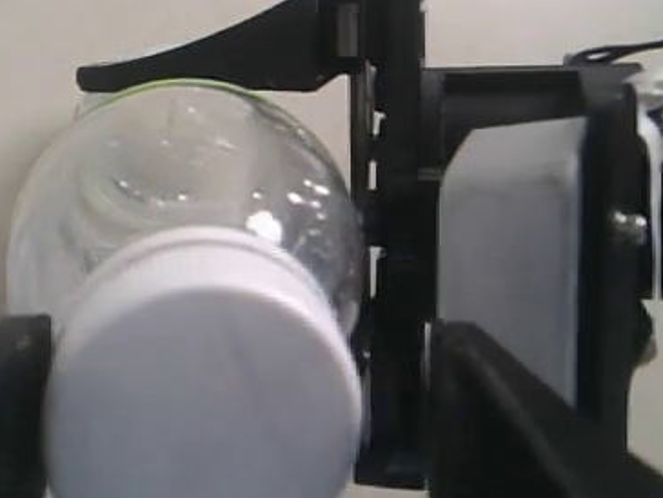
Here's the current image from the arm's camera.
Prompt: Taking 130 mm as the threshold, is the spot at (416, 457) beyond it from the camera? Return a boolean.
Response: true

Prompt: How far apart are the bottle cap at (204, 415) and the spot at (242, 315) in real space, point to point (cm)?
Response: 1.3 cm

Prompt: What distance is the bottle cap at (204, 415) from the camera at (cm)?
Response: 10.8 cm

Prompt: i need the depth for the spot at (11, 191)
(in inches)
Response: 11.8 in

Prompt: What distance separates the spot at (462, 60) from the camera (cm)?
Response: 39.9 cm

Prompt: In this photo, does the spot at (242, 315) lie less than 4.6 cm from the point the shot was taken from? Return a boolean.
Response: false

